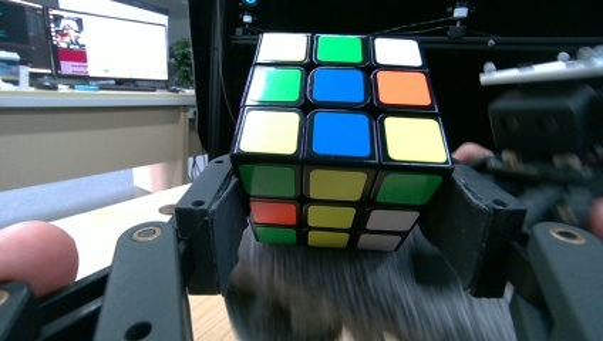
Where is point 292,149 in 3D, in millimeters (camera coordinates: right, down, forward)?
(-2, -6, 85)

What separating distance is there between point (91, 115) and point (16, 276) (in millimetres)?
1736

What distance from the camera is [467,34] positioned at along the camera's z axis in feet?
3.486

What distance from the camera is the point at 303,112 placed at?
0.092 meters

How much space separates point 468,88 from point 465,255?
1.239 meters

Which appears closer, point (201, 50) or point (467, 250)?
point (467, 250)

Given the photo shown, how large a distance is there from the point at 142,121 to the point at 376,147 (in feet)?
6.205

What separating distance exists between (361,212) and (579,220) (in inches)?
4.44

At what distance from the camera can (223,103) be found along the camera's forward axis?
1634mm

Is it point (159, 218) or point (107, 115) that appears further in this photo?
point (107, 115)

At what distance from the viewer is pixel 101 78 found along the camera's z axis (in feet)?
6.067

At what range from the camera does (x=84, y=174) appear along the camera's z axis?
1.500 meters

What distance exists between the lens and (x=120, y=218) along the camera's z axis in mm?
479

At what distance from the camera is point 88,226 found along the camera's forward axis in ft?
1.460

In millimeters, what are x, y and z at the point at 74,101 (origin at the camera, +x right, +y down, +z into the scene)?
(-1035, -315, 1397)

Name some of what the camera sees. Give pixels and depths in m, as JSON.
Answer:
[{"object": "monitor", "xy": [107, 47], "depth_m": 1.850}, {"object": "puzzle cube", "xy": [342, 131], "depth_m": 0.087}]

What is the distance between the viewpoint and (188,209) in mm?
73

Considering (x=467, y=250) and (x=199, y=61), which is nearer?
(x=467, y=250)
